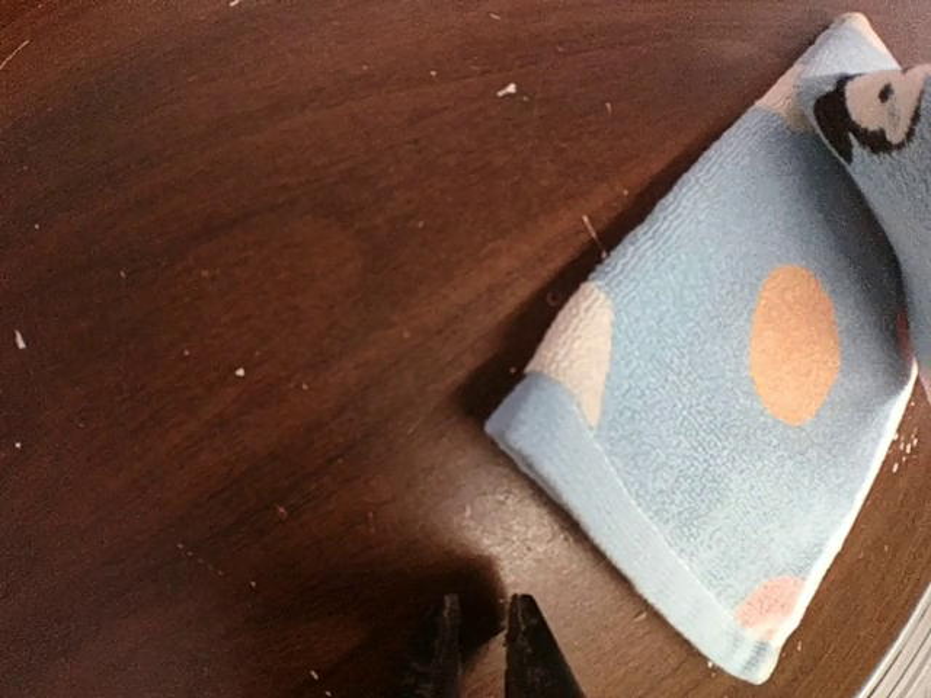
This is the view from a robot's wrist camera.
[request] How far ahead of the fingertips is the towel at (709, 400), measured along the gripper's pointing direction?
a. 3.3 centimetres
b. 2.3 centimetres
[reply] a
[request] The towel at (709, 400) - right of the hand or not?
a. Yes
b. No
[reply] a
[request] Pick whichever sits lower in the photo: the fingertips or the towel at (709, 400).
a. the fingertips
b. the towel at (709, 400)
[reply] a
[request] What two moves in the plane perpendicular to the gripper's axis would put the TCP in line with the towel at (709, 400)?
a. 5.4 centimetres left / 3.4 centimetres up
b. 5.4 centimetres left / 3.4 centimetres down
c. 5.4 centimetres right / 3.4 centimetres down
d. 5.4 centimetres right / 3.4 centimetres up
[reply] d
